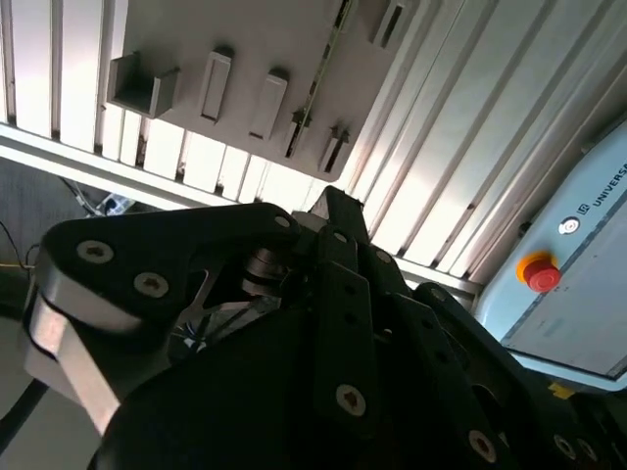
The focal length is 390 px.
> For this photo, is the tray at x=245, y=39 or the spot at pixel x=343, y=382 closer to the camera?
the spot at pixel x=343, y=382
> When you look at this picture and think about how far things are from the camera, which would you say is nearer, the spot at pixel x=120, y=307 or the ram at x=315, y=83?
the spot at pixel x=120, y=307
> Not the pixel distance, the real one: how far is the tray at x=245, y=39 from the spot at pixel x=343, y=382? Roughly is fine. Say it as you would aloud.
thirty centimetres
> Is the spot at pixel x=327, y=24 more distant from the camera than 10 centimetres?
yes
> distance camera the spot at pixel x=456, y=226
Roughly is fine. Say it as you would aloud.
forty centimetres
> Verify: the spot at pixel x=587, y=99 has smaller depth from the camera than the spot at pixel x=262, y=384.
no
> The spot at pixel x=560, y=25 is how far from the camera? Roughly is fine. Say it as you would aloud.
thirty centimetres
